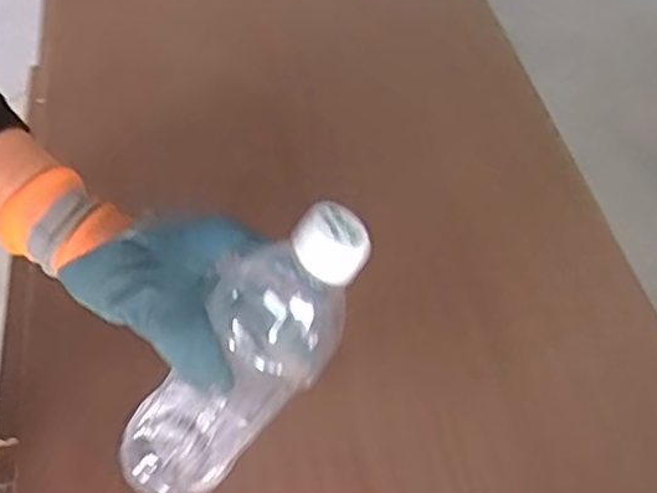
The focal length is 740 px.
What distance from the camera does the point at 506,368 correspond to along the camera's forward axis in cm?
62.3

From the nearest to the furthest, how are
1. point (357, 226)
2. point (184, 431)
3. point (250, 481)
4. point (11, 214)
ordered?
point (357, 226) → point (11, 214) → point (184, 431) → point (250, 481)

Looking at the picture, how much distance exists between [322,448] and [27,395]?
255mm

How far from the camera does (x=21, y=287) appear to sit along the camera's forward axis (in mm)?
658

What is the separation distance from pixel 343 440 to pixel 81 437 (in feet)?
0.704

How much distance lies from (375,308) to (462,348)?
9.4 centimetres

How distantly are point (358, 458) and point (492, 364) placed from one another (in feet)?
0.465

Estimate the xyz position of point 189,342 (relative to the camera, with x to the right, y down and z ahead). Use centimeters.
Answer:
(-6.6, 4.6, 34.7)

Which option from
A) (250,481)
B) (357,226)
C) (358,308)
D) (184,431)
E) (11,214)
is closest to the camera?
(357,226)

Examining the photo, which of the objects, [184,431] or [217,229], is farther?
[184,431]

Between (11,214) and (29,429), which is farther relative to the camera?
(29,429)

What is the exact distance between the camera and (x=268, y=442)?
23.09 inches

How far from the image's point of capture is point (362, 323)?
0.676 metres

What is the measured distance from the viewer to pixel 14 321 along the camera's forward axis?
65.3cm

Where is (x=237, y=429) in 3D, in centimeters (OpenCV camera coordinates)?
(-5.5, 11.2, 44.7)

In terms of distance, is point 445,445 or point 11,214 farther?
point 445,445

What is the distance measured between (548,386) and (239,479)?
0.268m

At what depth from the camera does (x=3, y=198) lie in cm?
37.4

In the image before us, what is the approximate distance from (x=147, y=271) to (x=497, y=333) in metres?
0.385

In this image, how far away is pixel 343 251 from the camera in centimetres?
31.9

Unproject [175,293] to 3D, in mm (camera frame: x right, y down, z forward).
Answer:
(-74, 23, 356)

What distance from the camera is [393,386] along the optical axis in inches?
24.40

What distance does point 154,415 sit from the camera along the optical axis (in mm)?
452
